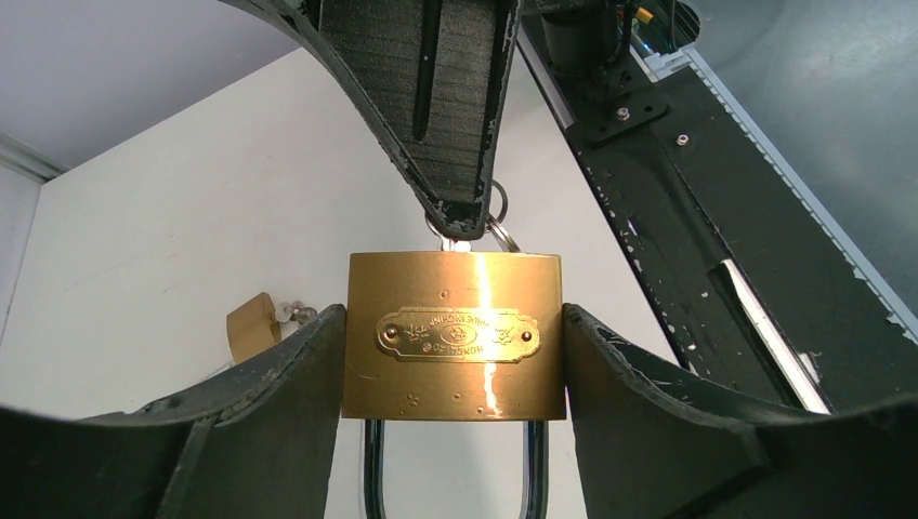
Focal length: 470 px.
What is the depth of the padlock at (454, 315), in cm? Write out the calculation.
Actual size ≈ 4.9 cm
Endpoints: (454, 252), (454, 420)
Size in the image = 420 − 252 = 168 px
Depth = focal length × actual size ÷ size in the image = 470 × 4.9 ÷ 168 = 13.7 cm
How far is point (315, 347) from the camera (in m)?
0.107
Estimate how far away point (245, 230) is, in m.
0.502
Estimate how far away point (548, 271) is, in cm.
14.3
